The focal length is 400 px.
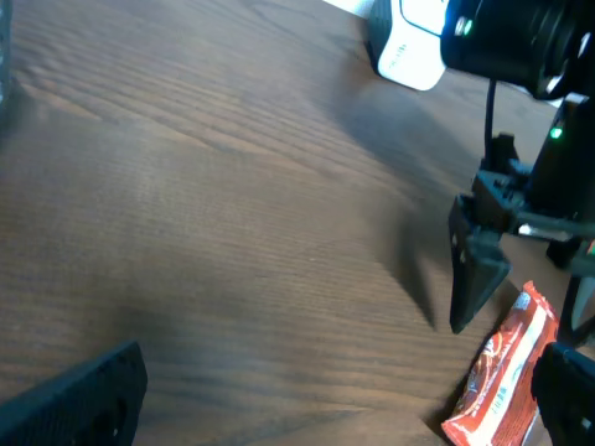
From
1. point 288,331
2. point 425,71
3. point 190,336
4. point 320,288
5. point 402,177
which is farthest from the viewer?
point 425,71

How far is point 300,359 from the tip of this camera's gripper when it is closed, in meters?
0.145

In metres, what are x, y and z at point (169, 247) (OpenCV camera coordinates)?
(-0.075, 0.014, 0.245)

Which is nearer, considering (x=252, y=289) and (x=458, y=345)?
(x=252, y=289)

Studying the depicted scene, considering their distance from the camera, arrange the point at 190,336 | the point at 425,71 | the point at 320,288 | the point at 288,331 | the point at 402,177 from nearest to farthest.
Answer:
1. the point at 190,336
2. the point at 288,331
3. the point at 320,288
4. the point at 402,177
5. the point at 425,71

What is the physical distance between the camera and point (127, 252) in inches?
9.20

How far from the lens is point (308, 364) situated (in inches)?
9.13

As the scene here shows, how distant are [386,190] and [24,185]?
25.9 cm

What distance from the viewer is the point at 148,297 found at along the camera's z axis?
0.223 meters

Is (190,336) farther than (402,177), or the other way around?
(402,177)

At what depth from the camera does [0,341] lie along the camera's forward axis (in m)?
0.188

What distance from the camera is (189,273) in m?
0.239

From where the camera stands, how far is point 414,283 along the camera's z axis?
30.1 cm

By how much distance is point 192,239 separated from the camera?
253 millimetres

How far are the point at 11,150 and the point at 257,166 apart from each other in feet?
0.486

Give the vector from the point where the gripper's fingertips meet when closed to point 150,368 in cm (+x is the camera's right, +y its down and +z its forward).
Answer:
(-7.9, 3.7, 10.8)

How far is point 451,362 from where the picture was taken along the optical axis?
270 mm

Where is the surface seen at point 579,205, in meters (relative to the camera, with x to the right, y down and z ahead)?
(0.137, -0.009, 0.182)

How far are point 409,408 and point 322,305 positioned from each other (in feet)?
0.268

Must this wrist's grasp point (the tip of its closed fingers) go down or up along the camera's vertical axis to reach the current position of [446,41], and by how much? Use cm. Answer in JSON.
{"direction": "up", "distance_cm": 12.9}

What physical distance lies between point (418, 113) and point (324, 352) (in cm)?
33.3

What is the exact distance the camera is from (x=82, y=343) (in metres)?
0.198

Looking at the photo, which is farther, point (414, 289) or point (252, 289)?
point (414, 289)

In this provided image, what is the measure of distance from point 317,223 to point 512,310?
17.2cm

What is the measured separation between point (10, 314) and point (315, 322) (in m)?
0.153

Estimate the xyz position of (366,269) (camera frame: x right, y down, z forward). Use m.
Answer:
(0.051, 0.034, 0.292)

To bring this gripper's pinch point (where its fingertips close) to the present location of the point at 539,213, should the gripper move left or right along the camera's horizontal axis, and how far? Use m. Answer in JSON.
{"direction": "right", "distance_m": 0.113}
